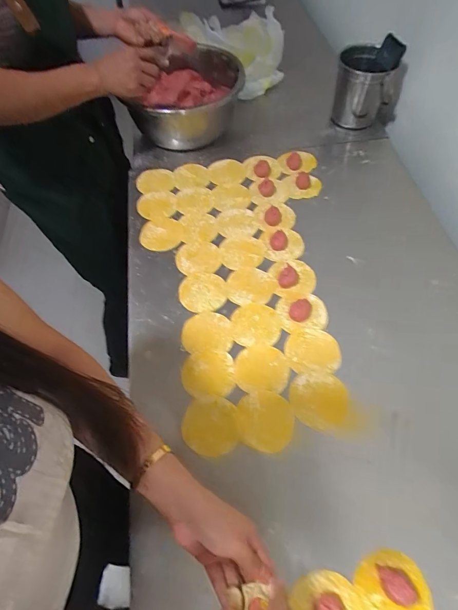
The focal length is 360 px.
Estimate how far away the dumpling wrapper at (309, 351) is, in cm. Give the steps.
Endpoints: (284, 352), (340, 352)
Real span ≈ 8.9 cm
Span in pixels = 340 − 284 = 56 px
Distance = focal length × real span ÷ span in pixels = 360 × 8.9 ÷ 56 = 57.2 cm
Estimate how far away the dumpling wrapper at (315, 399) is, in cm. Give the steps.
Endpoints: (288, 399), (350, 399)
Real span ≈ 9.0 cm
Span in pixels = 350 − 288 = 62 px
Distance = focal length × real span ÷ span in pixels = 360 × 9.0 ÷ 62 = 52.3 cm
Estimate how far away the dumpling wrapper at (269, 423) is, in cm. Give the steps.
Endpoints: (265, 391), (265, 453)
Real span ≈ 8.9 cm
Span in pixels = 453 − 391 = 62 px
Distance = focal length × real span ÷ span in pixels = 360 × 8.9 ÷ 62 = 51.7 cm
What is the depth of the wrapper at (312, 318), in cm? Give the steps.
Endpoints: (276, 312), (327, 312)
Real span ≈ 8.6 cm
Span in pixels = 327 − 276 = 51 px
Distance = focal length × real span ÷ span in pixels = 360 × 8.6 ÷ 51 = 60.7 cm
